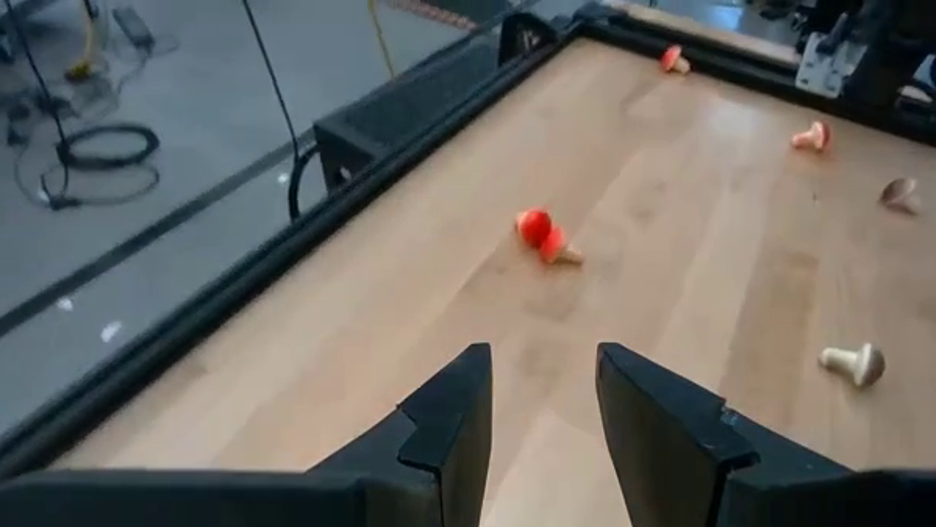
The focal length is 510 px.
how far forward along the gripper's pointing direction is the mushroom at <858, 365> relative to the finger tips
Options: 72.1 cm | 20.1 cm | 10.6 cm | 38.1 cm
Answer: 20.1 cm
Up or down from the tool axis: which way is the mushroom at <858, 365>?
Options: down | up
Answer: down
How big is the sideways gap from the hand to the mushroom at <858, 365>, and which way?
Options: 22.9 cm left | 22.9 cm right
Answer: 22.9 cm right
